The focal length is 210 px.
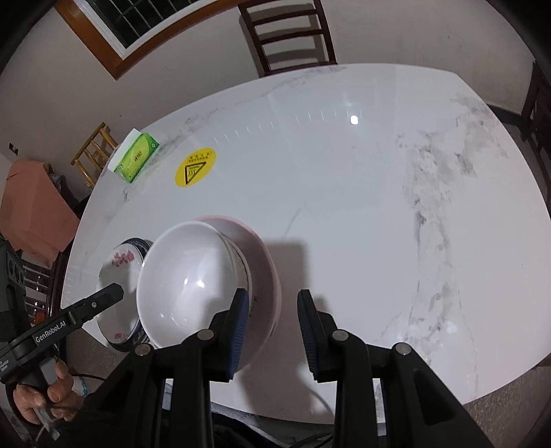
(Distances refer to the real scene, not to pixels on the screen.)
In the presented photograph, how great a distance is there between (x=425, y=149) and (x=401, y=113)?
0.095m

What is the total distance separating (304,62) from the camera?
2.646 feet

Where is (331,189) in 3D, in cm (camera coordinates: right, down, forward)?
(7.7, -6.5, 26.3)

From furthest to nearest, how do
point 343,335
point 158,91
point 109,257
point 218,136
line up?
point 158,91
point 218,136
point 109,257
point 343,335

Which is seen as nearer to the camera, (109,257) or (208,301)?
(208,301)

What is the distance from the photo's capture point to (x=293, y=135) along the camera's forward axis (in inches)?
12.80

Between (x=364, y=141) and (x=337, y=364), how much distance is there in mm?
310

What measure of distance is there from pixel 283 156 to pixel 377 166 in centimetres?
14.2

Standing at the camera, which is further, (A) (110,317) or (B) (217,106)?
(B) (217,106)

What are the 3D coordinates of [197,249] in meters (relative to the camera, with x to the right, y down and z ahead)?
(-0.072, 0.010, 0.194)

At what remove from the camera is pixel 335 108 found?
32.5 centimetres

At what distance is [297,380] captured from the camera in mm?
187

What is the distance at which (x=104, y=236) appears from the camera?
1.387ft

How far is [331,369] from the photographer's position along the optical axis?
6.3 centimetres

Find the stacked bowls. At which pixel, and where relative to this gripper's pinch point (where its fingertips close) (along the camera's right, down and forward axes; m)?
(193,286), offset (-0.083, 0.013, 0.077)

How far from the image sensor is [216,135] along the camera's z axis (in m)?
0.401

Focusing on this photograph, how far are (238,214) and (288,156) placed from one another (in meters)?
0.118

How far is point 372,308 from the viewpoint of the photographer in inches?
7.64
